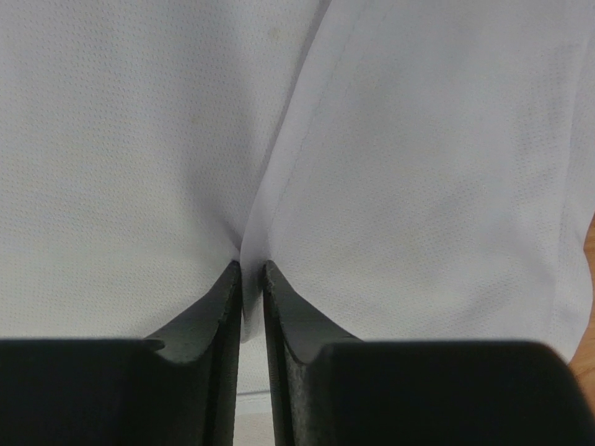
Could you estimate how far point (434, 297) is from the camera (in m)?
0.175

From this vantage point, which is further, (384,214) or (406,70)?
(384,214)

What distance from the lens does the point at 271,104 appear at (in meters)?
0.130

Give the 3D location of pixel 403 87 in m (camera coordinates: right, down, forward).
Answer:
(0.035, -0.045, 0.136)

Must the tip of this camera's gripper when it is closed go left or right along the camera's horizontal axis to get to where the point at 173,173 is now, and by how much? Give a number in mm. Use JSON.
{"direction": "left", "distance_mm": 25}

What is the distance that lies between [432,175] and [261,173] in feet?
0.206

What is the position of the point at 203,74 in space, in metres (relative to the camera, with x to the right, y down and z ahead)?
(-0.029, -0.046, 0.121)

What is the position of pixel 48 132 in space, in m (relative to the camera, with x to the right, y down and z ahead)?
(-0.078, -0.029, 0.118)

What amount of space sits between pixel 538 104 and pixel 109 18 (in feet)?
0.474

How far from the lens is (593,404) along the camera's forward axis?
242mm

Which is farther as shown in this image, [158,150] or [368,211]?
[368,211]

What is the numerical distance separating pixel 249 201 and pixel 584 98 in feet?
0.408

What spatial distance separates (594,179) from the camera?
169mm

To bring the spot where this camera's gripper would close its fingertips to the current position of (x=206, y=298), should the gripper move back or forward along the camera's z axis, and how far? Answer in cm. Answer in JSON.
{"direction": "back", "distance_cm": 4.5}

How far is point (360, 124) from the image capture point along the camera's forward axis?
13.9cm

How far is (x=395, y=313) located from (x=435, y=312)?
1.8 centimetres

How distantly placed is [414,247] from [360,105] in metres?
0.061

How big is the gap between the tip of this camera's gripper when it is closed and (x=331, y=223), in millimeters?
33

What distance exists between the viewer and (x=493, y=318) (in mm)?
187

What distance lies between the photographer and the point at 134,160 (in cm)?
12.7

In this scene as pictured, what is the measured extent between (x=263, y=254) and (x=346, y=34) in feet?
0.263

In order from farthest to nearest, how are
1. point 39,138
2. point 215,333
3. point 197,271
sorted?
1. point 197,271
2. point 39,138
3. point 215,333

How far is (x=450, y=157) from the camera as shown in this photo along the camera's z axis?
0.150m

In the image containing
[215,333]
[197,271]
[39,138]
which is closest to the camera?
[215,333]

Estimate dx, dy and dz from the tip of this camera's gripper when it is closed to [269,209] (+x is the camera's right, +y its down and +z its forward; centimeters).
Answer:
(0.6, -2.1, -0.4)

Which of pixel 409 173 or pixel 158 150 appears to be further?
pixel 409 173

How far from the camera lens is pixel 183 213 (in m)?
0.137
